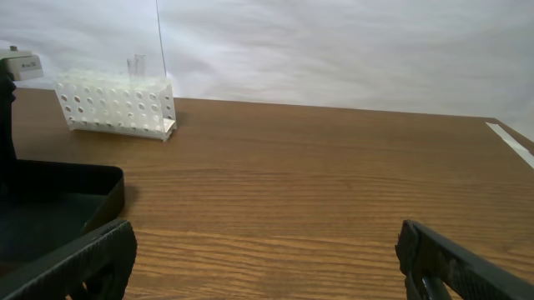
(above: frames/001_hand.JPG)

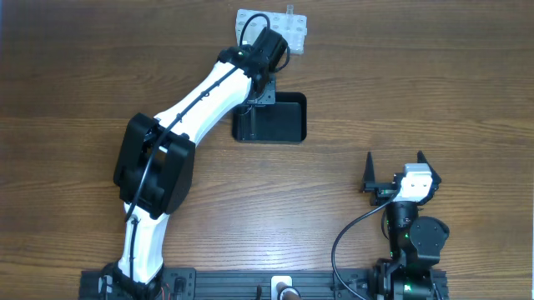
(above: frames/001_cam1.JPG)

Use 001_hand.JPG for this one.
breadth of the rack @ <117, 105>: 98 millimeters
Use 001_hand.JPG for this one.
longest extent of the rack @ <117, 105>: 186 millimeters
